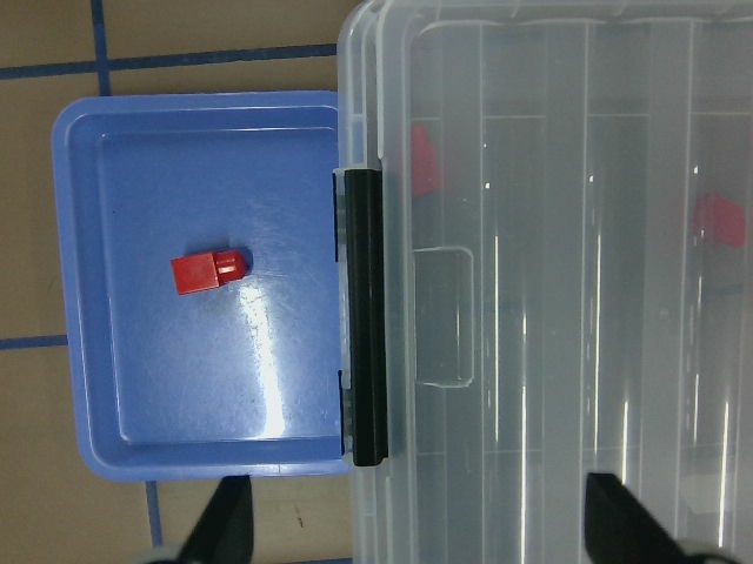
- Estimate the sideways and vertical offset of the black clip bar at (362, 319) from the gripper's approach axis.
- 22 millimetres to the left; 20 millimetres up
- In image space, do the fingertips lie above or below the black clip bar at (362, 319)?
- below
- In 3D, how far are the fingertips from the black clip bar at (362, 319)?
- 165 millimetres
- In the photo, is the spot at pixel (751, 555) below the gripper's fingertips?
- yes
